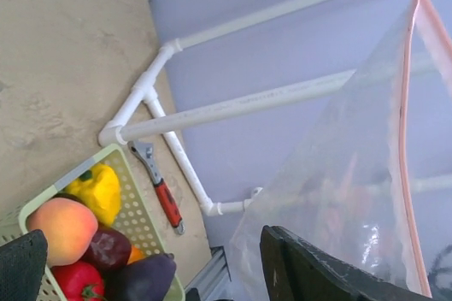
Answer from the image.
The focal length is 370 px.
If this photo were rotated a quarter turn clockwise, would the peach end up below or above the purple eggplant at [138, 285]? above
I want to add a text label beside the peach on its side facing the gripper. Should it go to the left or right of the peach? right
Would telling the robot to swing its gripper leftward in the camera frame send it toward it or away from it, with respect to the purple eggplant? toward it
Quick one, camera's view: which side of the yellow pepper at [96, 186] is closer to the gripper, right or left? right
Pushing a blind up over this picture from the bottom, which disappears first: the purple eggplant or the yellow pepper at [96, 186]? the purple eggplant
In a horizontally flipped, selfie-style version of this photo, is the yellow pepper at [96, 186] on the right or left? right
